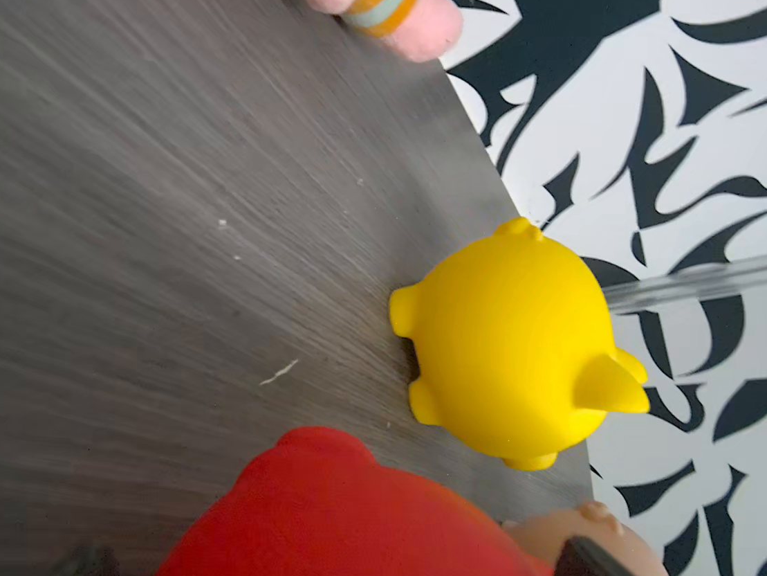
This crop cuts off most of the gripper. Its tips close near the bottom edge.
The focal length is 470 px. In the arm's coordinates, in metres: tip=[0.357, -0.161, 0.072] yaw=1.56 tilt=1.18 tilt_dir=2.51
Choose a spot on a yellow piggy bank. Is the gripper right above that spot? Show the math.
Yellow piggy bank: at (528, 372)
Where the gripper would land: (327, 566)
Gap right in the picture ≈ 0.137 m
Gap up in the picture ≈ 0.063 m
Picture right, in the arm's axes = (cos(yaw), sin(yaw)) = (cos(1.56), sin(1.56)) = (0.011, 1.000)
Picture up, in the arm's axes = (-sin(yaw), cos(yaw)) = (-1.000, 0.011)
Move = gap right · picture right + gap up · picture up = 0.137 · (0.011, 1.000) + 0.063 · (-1.000, 0.011) = (-0.061, 0.138) m
New position = tip + move = (0.357, -0.161) + (-0.061, 0.138) = (0.296, -0.023) m
Length of the move = √((-0.061)² + 0.138²) = 0.151 m
Lined up (within 0.02 m)? 0.151 ≥ 0.02, so no
